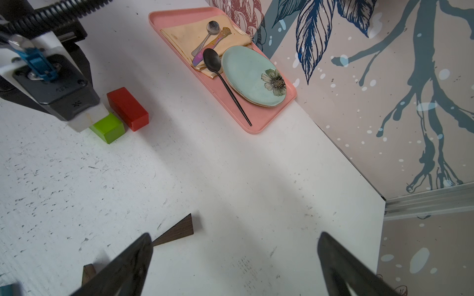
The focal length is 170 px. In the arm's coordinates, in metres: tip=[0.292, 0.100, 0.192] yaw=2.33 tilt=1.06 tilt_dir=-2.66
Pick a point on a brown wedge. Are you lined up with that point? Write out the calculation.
Brown wedge: pixel (179, 229)
Spot straight below the gripper: (181, 247)
Offset right in the picture: about -0.010 m
Offset up in the picture: about 0.018 m
Picture right, in the arm's axes = (cos(yaw), sin(yaw)) = (cos(2.33), sin(2.33)) = (-0.688, 0.725)
Picture up, in the arm's axes = (-sin(yaw), cos(yaw)) = (-0.725, -0.688)
Move = offset right * picture right + offset up * picture up = -0.010 * (-0.688, 0.725) + 0.018 * (-0.725, -0.688) = (-0.006, -0.020) m
Target = tip + move = (0.292, 0.100) + (-0.006, -0.020) = (0.286, 0.080) m
Distance to move = sqrt((-0.006)^2 + (-0.020)^2) = 0.021 m
Lined up (within 0.02 m)? 0.021 >= 0.02, so no
